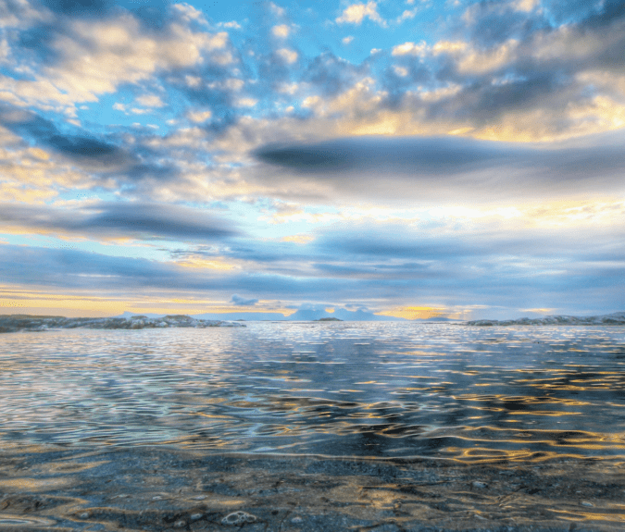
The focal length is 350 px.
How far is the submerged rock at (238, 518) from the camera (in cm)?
376.0
